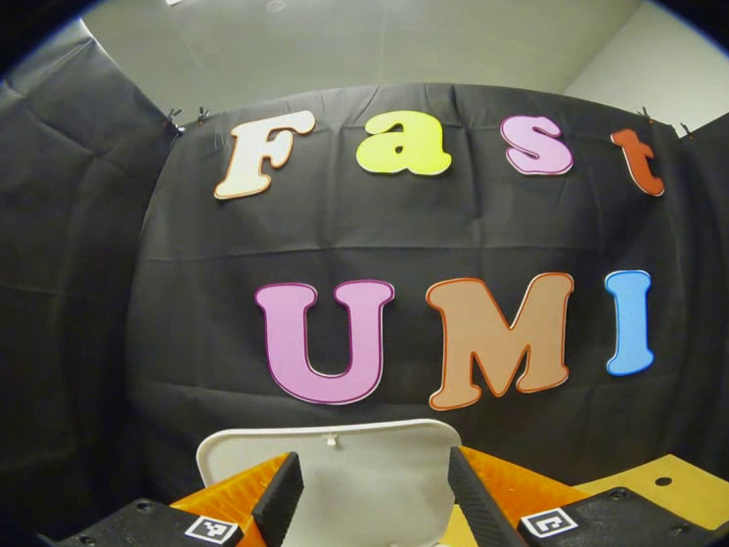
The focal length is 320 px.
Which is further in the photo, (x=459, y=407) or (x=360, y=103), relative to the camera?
(x=360, y=103)

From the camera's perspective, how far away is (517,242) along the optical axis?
58.0 centimetres

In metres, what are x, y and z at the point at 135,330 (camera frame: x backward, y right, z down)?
(-0.644, -0.611, 0.153)

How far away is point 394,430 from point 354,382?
0.43 metres

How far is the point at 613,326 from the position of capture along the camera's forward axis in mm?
517

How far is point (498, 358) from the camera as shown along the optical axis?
54.3 cm

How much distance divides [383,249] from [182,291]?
494mm

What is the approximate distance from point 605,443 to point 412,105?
1.11m

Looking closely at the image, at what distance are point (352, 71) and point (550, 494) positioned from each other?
1906mm

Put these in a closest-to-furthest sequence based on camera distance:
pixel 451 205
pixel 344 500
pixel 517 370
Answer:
pixel 344 500, pixel 517 370, pixel 451 205

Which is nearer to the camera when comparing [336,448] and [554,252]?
[336,448]

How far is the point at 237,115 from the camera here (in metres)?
0.81

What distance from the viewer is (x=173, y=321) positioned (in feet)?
2.14

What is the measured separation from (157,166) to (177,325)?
0.55 meters

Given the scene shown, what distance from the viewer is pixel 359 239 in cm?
62.6

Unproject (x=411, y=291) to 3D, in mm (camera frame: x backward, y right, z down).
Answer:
(-590, 91, 38)

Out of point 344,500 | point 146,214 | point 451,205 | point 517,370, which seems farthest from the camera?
point 146,214

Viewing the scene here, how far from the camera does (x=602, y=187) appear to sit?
1.819 feet

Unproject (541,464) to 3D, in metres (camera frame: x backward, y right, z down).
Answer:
(-0.495, 0.410, 0.490)

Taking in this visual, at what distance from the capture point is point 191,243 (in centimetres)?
68.3

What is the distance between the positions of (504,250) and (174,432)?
0.94 meters

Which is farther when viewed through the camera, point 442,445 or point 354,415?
point 354,415

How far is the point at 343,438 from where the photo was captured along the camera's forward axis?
0.531ft
